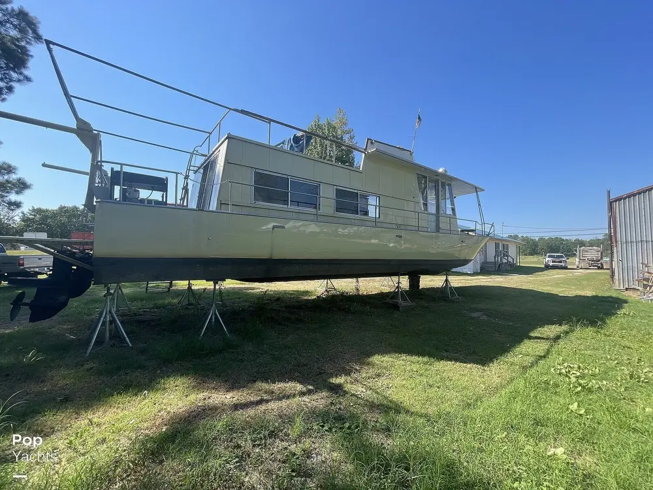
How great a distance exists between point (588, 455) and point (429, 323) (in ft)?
13.8

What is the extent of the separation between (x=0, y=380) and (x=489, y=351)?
6558 millimetres

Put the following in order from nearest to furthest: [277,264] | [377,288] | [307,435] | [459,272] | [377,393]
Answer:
[307,435] < [377,393] < [277,264] < [377,288] < [459,272]

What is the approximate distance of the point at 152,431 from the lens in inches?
97.7

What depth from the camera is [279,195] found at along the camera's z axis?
5.87m

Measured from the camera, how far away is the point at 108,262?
12.7 feet

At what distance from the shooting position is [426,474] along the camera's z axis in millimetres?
2004

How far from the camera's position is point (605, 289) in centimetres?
1144

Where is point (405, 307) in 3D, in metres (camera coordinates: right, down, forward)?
(2.16, 1.70, 7.90)

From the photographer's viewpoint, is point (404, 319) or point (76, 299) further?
point (76, 299)

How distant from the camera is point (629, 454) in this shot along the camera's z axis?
7.23 ft

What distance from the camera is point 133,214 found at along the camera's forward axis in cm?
386

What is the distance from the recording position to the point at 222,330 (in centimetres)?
539

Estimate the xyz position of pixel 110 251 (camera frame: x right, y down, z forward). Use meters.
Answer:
(-2.81, 0.08, 3.76)

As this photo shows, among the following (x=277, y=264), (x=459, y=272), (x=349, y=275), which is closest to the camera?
(x=277, y=264)

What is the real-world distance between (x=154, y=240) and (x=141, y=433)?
7.94 ft

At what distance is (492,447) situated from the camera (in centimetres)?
229

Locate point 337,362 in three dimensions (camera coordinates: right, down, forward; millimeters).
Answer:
(157, 1708, 4223)

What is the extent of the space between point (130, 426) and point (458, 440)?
9.18 ft

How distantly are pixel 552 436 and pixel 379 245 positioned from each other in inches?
168

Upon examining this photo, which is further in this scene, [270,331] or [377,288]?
[377,288]

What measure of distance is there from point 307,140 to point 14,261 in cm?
1143

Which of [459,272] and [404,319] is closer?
[404,319]
